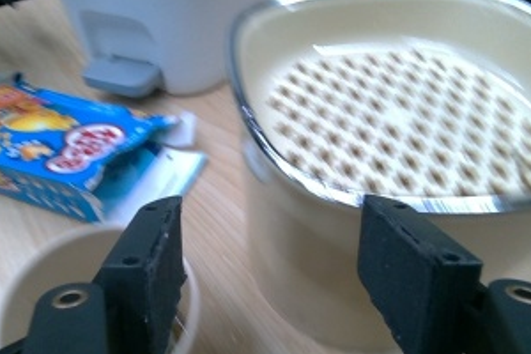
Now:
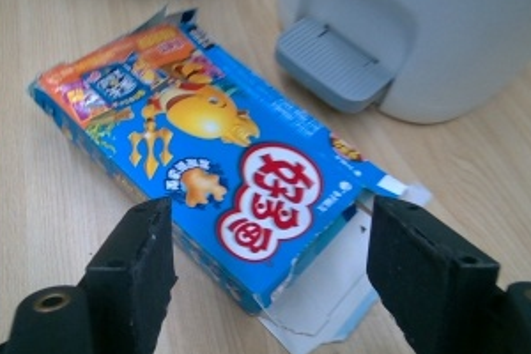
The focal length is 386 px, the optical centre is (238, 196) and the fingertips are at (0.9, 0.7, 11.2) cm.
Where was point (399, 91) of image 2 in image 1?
[168, 74]
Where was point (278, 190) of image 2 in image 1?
[92, 143]
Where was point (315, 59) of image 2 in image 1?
[110, 73]
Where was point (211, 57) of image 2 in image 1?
[41, 96]
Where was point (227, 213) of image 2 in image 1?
[53, 158]
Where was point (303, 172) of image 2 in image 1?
[110, 132]
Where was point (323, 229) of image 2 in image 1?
[124, 152]
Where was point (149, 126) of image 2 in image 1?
out of view
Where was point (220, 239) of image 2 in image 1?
[48, 169]
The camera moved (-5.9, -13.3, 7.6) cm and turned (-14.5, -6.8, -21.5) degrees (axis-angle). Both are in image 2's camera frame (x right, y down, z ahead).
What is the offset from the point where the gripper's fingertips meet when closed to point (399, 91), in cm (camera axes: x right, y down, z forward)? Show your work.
Same point in image 1: (168, 74)
Lens distortion: small
Corrected for the turn = (168, 74) rotated by (14.5, 6.8, 21.5) degrees = (283, -53)
Parallax in y = -53 - 91 = -144 px
Pixels from centre = -53 - 196 = -249 px
Depth = (focal length * move down - pixels from centre * move ahead) / parallax = (386 * (-13.3) - (-249) * 7.6) / (-144) = (-5133.8 - (-1892.4)) / (-144) = -3241.4 / (-144) = 22.5 cm
Right of the camera = (x - centre x) * depth / focal length = (399 - 238) * 22.5 / 386 = 9.4 cm
Down from the camera = (y - centre y) * depth / focal length = (91 - 196) * 22.5 / 386 = -6.1 cm
From the fingertips = (right, down, depth) - fingertips = (9.4, -6.1, 22.5) - (0.9, 0.7, 11.2) = (8.5, -6.8, 11.3) cm
Is that point where the fingertips would close? no
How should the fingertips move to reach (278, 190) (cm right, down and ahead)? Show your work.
Same point in image 1: (92, 143)
Lens distortion: small
Corrected for the turn = (92, 143) rotated by (14.5, 6.8, 21.5) degrees = (181, -2)
Parallax in y = -2 - 190 = -192 px
Pixels from centre = -2 - 196 = -198 px
Depth = (focal length * move down - pixels from centre * move ahead) / parallax = (386 * (-13.3) - (-198) * 7.6) / (-192) = (-5133.8 - (-1504.8)) / (-192) = -3629 / (-192) = 18.9 cm
Right of the camera = (x - centre x) * depth / focal length = (278 - 238) * 18.9 / 386 = 2.0 cm
Down from the camera = (y - centre y) * depth / focal length = (190 - 196) * 18.9 / 386 = -0.3 cm
From the fingertips = (right, down, depth) - fingertips = (2.0, -0.3, 18.9) - (0.9, 0.7, 11.2) = (1.1, -1.0, 7.7) cm
Is that point where the fingertips would close? no
